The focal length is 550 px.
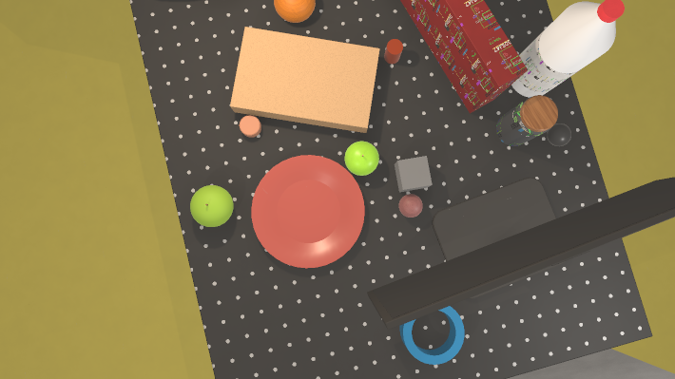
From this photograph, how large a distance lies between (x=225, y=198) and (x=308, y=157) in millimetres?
164

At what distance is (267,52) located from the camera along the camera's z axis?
981 millimetres

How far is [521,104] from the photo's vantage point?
0.895 m

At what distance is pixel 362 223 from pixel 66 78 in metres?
1.500

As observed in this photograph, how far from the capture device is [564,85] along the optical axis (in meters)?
1.027

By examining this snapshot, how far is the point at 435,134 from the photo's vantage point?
3.339ft

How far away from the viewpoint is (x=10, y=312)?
1910mm

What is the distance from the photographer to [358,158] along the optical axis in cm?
95.6

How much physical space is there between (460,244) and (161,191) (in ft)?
4.202

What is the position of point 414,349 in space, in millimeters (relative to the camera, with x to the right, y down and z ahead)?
(131, 271, 936)

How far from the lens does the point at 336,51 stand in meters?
0.982

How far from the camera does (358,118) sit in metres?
0.972

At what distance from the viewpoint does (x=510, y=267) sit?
0.620 metres

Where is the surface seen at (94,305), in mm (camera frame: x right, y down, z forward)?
(-829, 395, 1914)

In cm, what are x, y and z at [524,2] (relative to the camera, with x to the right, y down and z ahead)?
(36.4, -36.5, 104.2)

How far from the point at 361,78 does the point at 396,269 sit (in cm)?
35.2
